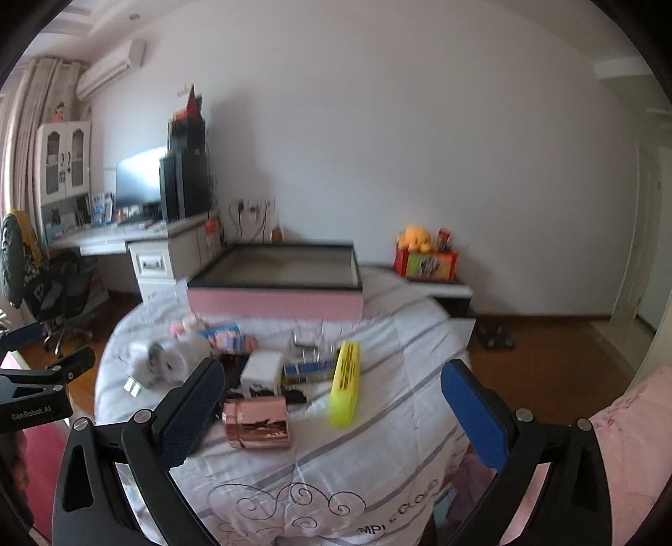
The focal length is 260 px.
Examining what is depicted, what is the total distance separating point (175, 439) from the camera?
0.201 ft

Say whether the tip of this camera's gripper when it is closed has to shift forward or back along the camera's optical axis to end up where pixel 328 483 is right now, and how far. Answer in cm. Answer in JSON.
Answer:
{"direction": "forward", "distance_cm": 3.2}

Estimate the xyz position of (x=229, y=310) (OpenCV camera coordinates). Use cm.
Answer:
(-15.9, 3.5, 38.4)

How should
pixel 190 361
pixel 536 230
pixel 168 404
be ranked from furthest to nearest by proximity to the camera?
1. pixel 536 230
2. pixel 190 361
3. pixel 168 404

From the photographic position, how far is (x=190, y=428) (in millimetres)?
72

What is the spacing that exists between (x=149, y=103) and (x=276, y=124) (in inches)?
42.93

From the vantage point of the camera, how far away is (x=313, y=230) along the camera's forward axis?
4.910 ft

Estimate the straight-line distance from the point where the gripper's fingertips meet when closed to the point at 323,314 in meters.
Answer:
0.254

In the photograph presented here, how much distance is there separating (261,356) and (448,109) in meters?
1.608

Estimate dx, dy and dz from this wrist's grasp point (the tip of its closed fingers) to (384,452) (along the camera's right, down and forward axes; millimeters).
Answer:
(45, 105, 58)

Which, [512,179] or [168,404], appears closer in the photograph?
[168,404]

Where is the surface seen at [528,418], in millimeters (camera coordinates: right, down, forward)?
(63, 42, 57)

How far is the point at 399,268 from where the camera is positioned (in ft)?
4.546

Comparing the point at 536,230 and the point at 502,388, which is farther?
the point at 536,230

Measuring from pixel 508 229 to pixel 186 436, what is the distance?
1.854 m

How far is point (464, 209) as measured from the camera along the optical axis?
1377 mm

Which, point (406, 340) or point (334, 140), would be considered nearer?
point (406, 340)

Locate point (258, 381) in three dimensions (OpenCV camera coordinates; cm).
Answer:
(-7.5, 9.6, 24.6)

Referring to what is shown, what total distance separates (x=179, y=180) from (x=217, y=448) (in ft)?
4.343

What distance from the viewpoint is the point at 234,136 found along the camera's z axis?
1.277 meters

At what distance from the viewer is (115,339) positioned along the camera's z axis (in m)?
0.298

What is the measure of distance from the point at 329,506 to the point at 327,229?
4.717 ft

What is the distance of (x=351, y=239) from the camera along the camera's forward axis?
1505 millimetres

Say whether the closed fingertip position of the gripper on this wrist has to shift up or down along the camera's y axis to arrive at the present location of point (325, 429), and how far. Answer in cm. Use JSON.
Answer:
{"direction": "down", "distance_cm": 9.2}

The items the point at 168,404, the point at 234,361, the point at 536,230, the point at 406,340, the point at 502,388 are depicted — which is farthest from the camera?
the point at 536,230

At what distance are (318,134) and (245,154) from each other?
1.469 ft

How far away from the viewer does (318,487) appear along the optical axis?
157 mm
